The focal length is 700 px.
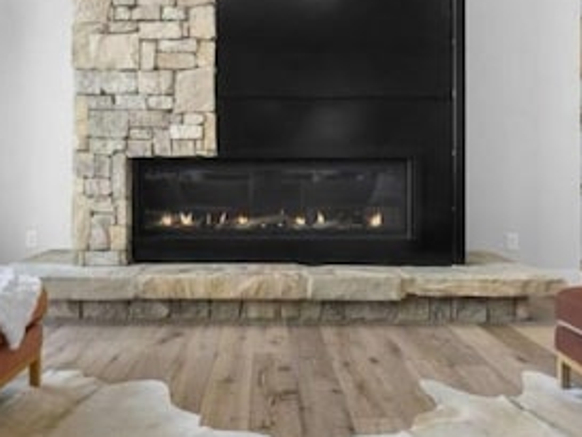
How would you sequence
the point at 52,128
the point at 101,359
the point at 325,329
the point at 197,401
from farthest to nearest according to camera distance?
the point at 52,128 > the point at 325,329 > the point at 101,359 > the point at 197,401

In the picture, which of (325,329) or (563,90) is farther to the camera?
(563,90)

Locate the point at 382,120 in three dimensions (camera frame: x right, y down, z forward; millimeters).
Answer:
(530, -577, 4090)

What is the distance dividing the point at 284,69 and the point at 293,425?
2303 mm

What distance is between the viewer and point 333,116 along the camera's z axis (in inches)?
161

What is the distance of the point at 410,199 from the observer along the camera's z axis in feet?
13.7

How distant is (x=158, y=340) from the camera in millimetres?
3484

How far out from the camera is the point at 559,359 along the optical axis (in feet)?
8.94

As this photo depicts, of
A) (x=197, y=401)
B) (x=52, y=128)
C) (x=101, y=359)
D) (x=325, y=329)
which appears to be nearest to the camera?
(x=197, y=401)

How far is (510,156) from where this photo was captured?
186 inches

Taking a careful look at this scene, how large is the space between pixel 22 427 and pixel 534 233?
3539 millimetres

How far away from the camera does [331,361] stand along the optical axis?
3.13 metres

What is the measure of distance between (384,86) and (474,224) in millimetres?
1249

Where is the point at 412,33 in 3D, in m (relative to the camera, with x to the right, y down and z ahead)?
(0.70, -1.08, 4.05)

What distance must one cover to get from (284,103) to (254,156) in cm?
36

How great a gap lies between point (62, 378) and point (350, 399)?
1.15 meters

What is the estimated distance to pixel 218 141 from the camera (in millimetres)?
4089

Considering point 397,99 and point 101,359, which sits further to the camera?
point 397,99

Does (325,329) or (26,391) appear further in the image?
(325,329)

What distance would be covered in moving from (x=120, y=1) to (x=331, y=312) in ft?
7.10

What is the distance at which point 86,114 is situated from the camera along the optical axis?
13.4 feet

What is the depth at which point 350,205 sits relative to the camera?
4.25 meters

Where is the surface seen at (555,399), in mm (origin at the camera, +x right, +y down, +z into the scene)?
(946, 643, 2625)
